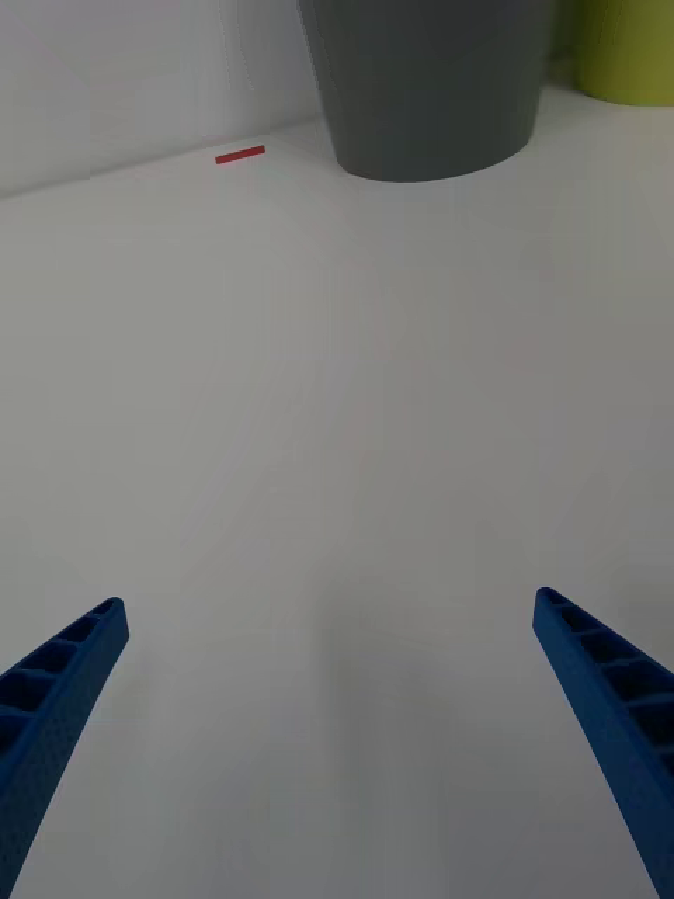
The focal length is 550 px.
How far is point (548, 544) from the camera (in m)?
0.193
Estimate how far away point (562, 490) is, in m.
0.207
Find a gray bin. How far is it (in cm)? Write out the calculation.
Position in the image: (386, 89)
Endpoints: (320, 90), (538, 90)
Apparent size = 538 - 320 = 218 px
Physical size ~ 15.2 cm
Depth = focal length * physical size / apparent size = 550 * 15.2 / 218 = 38.3 cm
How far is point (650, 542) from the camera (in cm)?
18.7
